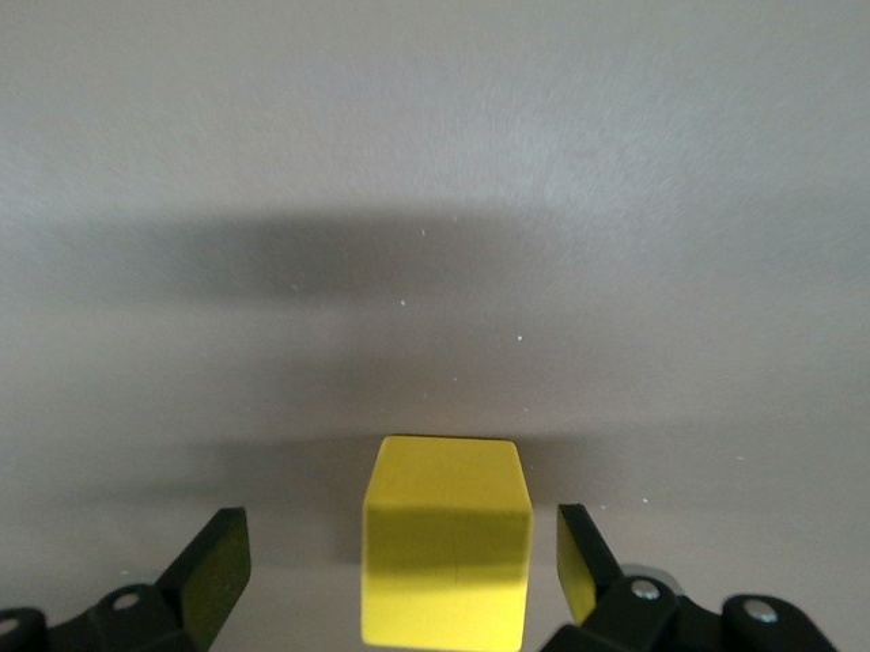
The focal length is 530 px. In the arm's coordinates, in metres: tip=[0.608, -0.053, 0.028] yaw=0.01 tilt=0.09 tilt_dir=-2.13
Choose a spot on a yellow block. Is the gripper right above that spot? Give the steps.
Yellow block: at (446, 537)
Where the gripper would land: (403, 519)
Gap right in the picture ≈ 0.014 m
Gap up in the picture ≈ -0.001 m
Picture right, in the arm's axes = (cos(yaw), sin(yaw)) = (cos(0.01), sin(0.01)) = (1.000, 0.010)
Picture up, in the arm's axes = (-sin(yaw), cos(yaw)) = (-0.010, 1.000)
Move = gap right * picture right + gap up * picture up = 0.014 * (1.000, 0.010) + (-0.001) * (-0.010, 1.000) = (0.014, -0.001) m
Goal = tip + move = (0.608, -0.053) + (0.014, -0.001) = (0.622, -0.054) m
Distance to move = sqrt(0.014^2 + (-0.001)^2) = 0.014 m
Lined up (within 0.02 m)? 0.014 < 0.02, so yes
